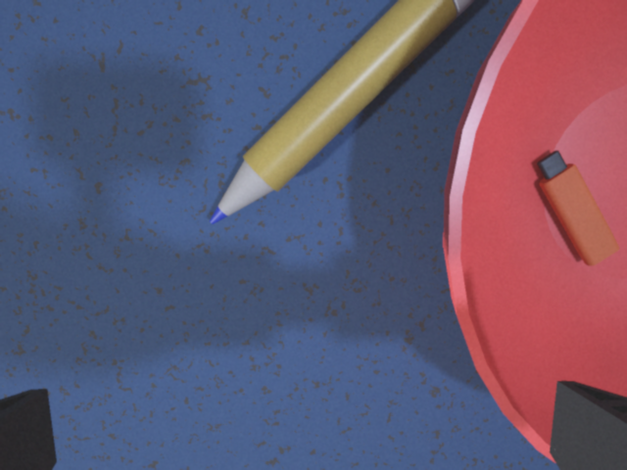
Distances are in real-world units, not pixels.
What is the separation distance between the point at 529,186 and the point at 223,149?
10.9 centimetres

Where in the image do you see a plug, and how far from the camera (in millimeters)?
(576, 209), 161 millimeters

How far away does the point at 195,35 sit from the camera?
153 millimetres

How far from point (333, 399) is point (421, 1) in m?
0.146

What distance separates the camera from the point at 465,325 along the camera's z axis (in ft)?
0.381

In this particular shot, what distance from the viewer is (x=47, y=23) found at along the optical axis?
0.150 meters

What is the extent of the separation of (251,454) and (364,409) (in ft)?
0.165

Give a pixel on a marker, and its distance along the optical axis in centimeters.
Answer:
(338, 98), 14.3 centimeters

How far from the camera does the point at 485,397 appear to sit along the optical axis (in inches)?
7.41

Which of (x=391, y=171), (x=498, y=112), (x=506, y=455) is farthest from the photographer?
(x=506, y=455)

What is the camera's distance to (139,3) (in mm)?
150

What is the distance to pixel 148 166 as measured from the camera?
0.162 metres

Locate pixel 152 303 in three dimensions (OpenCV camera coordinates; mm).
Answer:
(-60, 25, 173)

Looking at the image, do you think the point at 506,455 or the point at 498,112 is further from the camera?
the point at 506,455

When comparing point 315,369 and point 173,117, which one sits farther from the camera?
point 315,369

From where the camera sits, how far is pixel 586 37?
147mm

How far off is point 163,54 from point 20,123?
54mm

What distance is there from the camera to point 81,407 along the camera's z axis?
7.12 inches

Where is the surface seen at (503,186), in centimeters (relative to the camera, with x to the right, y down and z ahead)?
(6.5, -1.7, 15.9)
